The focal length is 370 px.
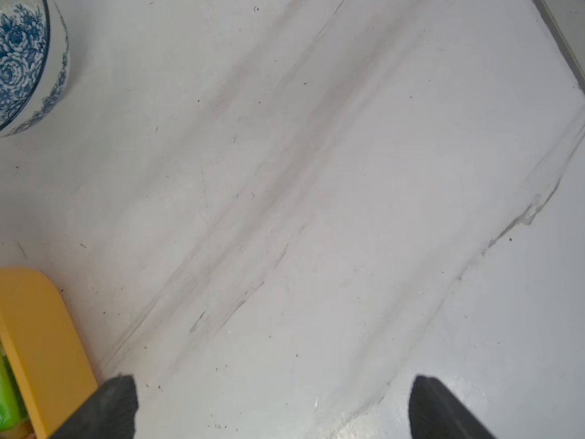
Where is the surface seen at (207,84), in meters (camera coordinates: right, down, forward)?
(-0.059, -0.088, 0.247)

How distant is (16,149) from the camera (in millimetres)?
268

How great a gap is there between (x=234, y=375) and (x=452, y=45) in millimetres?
240

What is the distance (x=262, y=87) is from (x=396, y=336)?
17.1 cm

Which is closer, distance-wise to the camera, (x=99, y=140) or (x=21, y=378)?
(x=21, y=378)

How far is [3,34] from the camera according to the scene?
0.252 m

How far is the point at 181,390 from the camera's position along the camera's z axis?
0.828 ft

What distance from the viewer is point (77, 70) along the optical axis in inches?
10.23

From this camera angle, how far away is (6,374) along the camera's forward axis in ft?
0.685

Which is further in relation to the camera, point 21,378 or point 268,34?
point 268,34

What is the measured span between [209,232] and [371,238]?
10.6cm

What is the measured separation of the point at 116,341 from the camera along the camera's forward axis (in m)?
0.258

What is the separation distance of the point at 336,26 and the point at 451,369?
8.32 inches

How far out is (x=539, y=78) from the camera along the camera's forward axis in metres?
0.223

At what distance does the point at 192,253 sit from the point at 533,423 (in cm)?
22.3

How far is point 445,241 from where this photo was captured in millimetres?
231

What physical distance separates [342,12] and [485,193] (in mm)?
139

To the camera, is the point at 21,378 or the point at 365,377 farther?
the point at 365,377

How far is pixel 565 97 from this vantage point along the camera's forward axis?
0.221 meters

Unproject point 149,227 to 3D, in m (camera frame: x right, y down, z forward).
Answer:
(-0.101, 0.005, 0.254)

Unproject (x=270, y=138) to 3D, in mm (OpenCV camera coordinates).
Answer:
(-15, -51, 242)
